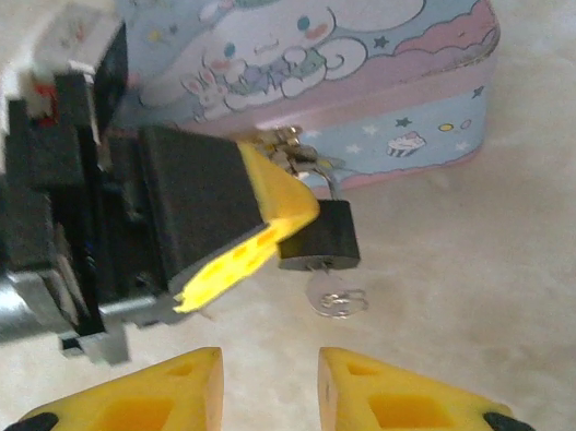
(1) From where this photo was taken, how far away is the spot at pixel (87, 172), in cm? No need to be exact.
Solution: 12 centimeters
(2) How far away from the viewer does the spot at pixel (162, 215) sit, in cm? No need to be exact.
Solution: 13 centimeters
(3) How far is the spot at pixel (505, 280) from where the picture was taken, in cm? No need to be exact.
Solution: 19 centimeters
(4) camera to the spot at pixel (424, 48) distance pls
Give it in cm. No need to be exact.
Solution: 15 centimeters
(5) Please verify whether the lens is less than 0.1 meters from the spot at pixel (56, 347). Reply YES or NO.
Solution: NO
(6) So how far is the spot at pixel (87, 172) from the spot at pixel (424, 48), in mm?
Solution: 122 millimeters
